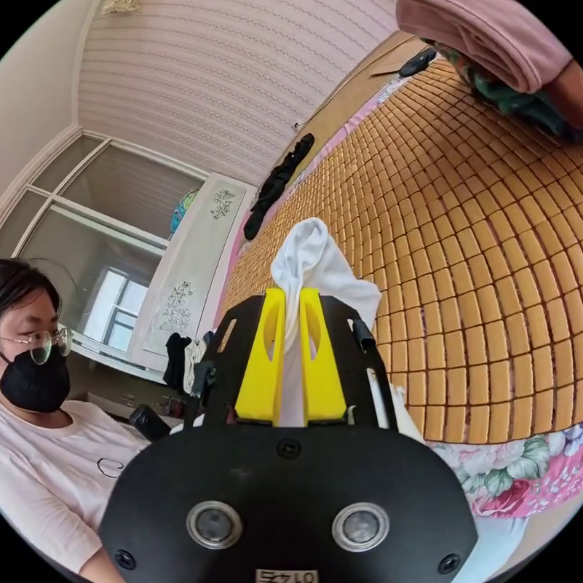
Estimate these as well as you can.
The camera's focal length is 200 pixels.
The estimated depth of the surface at 446,239 from the camera is 20.5 cm.
The photo places the surface at 202,173 at a depth of 174.1 cm.
Depth-wise, of the surface at 228,300 and the surface at 249,349, the nearer is the surface at 249,349.
distance from the surface at 437,206 to the surface at 228,300 is roughly 108.8 cm
Judging by eye, the surface at 160,132 is 131.1 cm from the camera.
The direct distance between the surface at 160,132 and the surface at 446,239 works out to 228.3 cm.
Of the two, the surface at 437,206 and the surface at 143,333, the one nearest the camera is the surface at 437,206.
